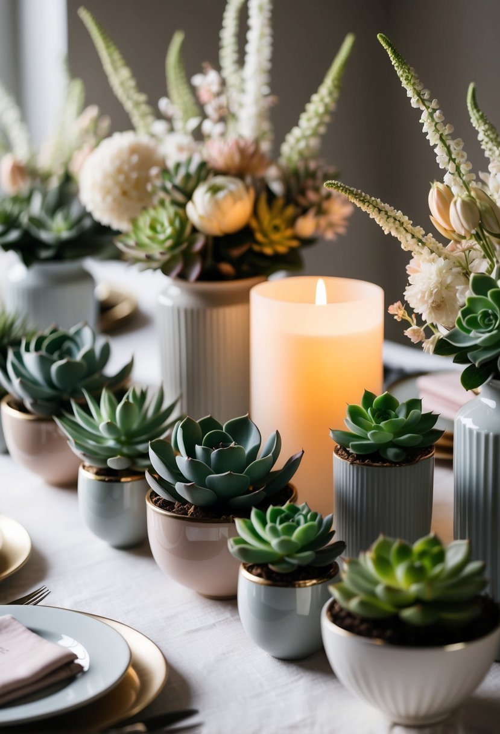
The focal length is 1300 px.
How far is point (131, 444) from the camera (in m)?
1.061
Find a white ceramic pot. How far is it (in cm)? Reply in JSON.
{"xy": [207, 345], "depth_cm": 124.2}
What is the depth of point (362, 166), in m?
1.603
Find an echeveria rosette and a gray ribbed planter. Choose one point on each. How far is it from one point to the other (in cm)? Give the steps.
Echeveria rosette: pixel (219, 464), depth: about 94.7 cm
Gray ribbed planter: pixel (479, 479), depth: about 90.2 cm
Gap across the image: about 18.1 cm
Depth gap = 94.7 - 90.2 = 4.5 cm
Total distance = sqrt(gap across the image^2 + depth gap^2) = sqrt(18.1^2 + 4.5^2) = 18.7 cm
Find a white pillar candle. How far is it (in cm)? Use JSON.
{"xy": [313, 366], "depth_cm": 107.5}
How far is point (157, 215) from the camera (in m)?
1.230
